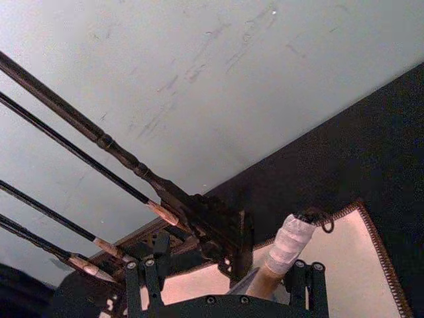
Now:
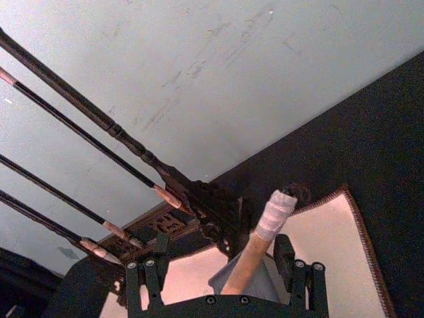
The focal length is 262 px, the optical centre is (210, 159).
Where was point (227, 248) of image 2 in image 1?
[229, 269]
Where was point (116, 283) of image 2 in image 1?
[108, 301]
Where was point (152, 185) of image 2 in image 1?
[146, 200]
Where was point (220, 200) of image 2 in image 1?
[220, 215]
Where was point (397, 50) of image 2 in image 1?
[409, 53]
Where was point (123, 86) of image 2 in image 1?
[116, 91]
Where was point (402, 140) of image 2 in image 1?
[420, 151]
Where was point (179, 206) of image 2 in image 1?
[176, 223]
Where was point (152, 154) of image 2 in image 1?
[145, 167]
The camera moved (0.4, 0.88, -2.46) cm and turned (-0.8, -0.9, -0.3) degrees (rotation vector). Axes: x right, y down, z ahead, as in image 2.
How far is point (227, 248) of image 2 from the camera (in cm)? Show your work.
In image 1: (229, 269)
Lens distortion: small
Without the rotation = (229, 269) rotated by (0.8, 0.9, 0.3) degrees = (232, 265)
Shift in y = 265 − 248 = 17 px
Pixels from centre = 265 − 159 = 106 px
Depth = (focal length × move down − pixels from centre × move ahead) ÷ shift = (262 × 0.88 − 106 × (-2.46)) ÷ 17 = (230.56 − (-260.76)) ÷ 17 = 491.32 ÷ 17 = 28.9 cm
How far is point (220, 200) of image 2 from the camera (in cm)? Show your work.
In image 1: (220, 215)
Lens distortion: small
Without the rotation = (220, 215) rotated by (0.8, 0.9, 0.3) degrees = (224, 211)
Shift in y = 211 − 200 = 11 px
Pixels from centre = 211 − 159 = 52 px
Depth = (focal length × move down − pixels from centre × move ahead) ÷ shift = (262 × 0.88 − 52 × (-2.46)) ÷ 11 = (230.56 − (-127.92)) ÷ 11 = 358.48 ÷ 11 = 32.6 cm
